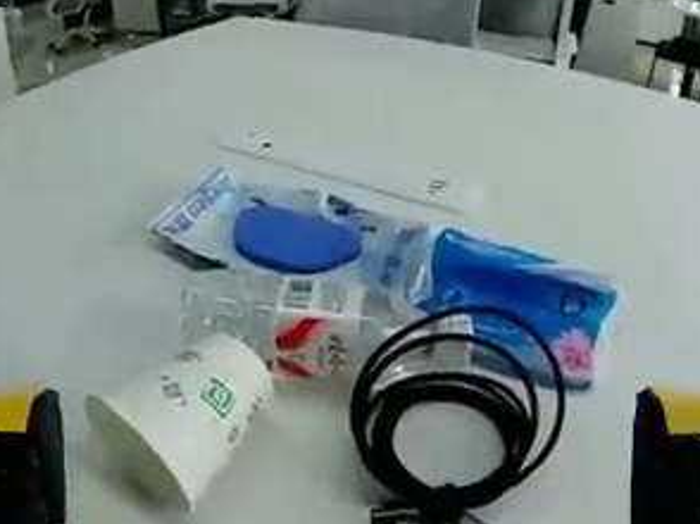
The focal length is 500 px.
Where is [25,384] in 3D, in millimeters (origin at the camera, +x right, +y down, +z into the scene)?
(-220, 95, 290)

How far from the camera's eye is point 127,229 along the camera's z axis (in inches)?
17.18

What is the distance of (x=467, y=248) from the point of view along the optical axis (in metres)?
0.35

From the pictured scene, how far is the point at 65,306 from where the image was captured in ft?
1.16

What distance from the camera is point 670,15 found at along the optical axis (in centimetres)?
240.6

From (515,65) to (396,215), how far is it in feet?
2.02

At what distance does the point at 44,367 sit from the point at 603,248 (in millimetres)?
484

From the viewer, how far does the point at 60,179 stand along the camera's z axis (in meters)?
0.50

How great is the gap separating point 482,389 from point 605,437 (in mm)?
92

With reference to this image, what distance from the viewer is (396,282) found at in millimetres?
360

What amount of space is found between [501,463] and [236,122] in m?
0.52

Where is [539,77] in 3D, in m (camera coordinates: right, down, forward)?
(0.361, -0.336, 0.857)

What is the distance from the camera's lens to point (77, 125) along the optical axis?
615 millimetres

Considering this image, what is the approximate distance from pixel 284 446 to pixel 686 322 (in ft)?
1.10

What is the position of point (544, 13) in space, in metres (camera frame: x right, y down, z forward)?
(0.754, -0.918, 1.650)

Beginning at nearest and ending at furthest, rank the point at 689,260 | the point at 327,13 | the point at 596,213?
the point at 689,260, the point at 596,213, the point at 327,13

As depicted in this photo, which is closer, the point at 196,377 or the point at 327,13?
the point at 196,377

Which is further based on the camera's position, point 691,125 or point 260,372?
point 691,125

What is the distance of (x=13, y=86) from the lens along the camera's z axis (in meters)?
1.82

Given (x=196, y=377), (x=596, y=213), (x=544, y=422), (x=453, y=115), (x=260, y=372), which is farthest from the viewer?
(x=453, y=115)

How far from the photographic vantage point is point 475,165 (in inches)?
22.11

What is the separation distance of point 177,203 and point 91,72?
0.57 metres

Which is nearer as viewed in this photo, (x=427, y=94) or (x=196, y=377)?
(x=196, y=377)
